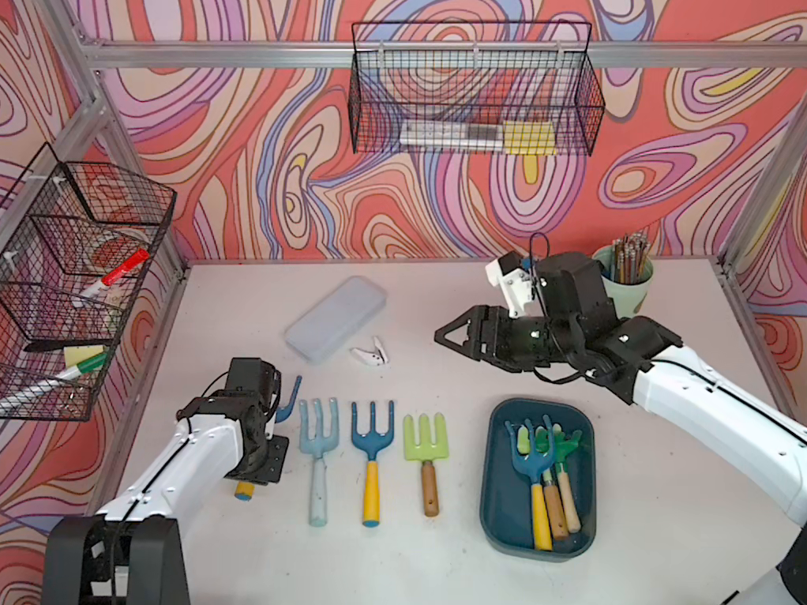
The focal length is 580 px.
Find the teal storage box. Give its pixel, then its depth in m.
(506, 518), 0.870 m
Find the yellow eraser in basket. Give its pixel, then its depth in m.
(531, 132), 0.926 m
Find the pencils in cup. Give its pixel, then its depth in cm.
(630, 251), 99.5 cm
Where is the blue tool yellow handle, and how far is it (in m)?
(534, 464), 0.926 m
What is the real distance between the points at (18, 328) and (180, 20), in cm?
51.4
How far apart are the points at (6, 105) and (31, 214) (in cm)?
15.2
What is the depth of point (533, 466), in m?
0.923
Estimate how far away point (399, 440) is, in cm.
97.0
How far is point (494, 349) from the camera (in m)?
0.676
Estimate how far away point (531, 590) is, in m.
0.829
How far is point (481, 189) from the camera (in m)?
1.142
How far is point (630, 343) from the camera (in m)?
0.583
